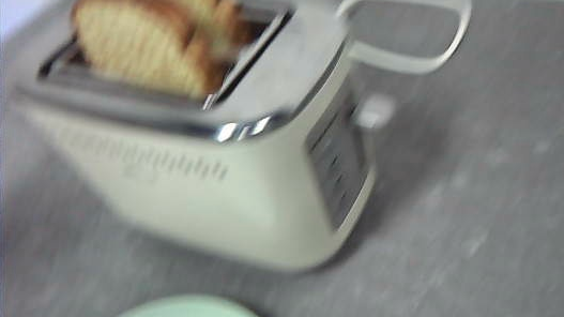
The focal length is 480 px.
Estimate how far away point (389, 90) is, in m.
0.559
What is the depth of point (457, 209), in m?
0.446
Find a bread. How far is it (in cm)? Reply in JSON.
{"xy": [140, 39], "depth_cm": 30.5}
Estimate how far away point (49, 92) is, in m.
0.328
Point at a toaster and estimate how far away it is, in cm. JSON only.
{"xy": [254, 172], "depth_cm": 30.4}
